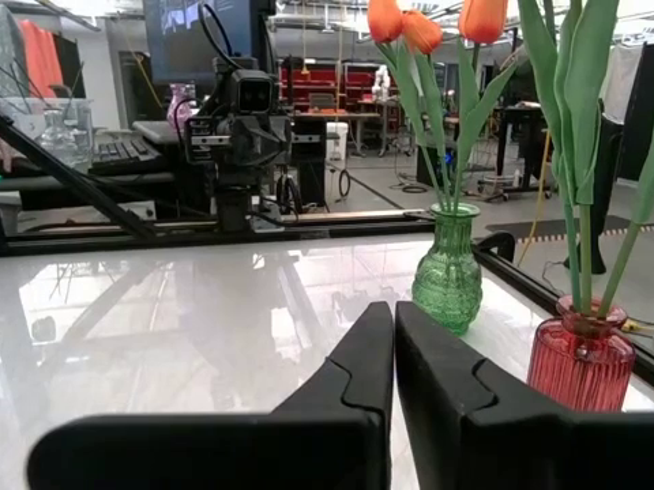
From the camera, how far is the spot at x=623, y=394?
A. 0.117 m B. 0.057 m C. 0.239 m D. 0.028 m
C
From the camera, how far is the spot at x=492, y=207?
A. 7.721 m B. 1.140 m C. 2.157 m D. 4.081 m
D
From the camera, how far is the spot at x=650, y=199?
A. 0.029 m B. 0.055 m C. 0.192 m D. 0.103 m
C
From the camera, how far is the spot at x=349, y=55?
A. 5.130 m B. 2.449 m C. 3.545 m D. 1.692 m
A
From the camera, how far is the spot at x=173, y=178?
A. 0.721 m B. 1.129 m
B
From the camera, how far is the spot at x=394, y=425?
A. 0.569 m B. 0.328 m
B
